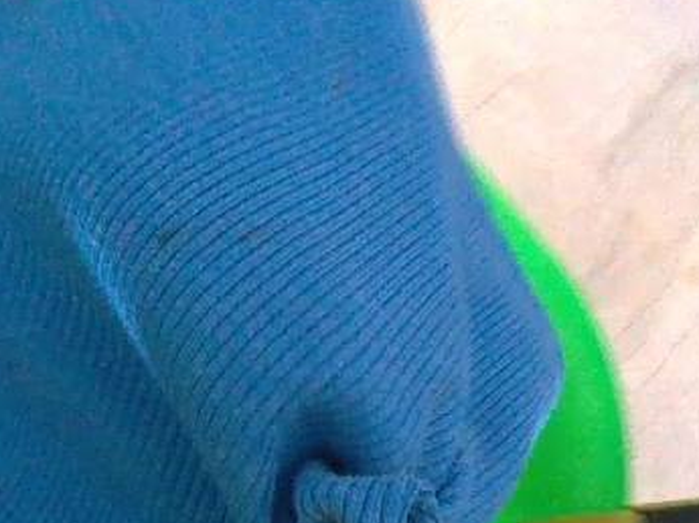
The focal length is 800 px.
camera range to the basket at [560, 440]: 192 mm
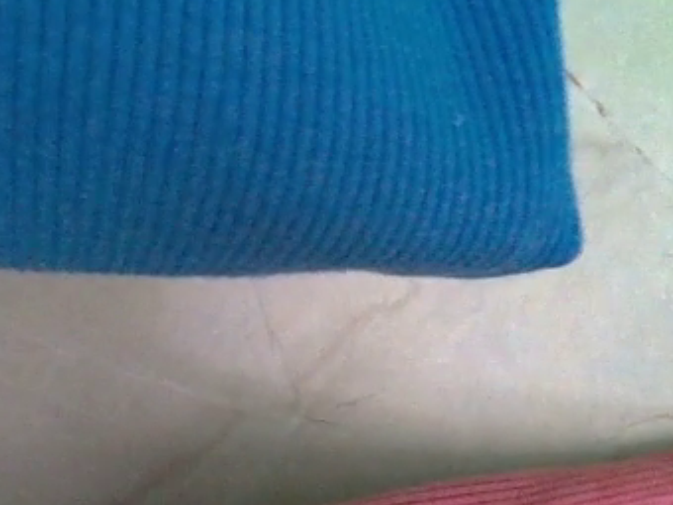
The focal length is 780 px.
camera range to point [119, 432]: 111 mm
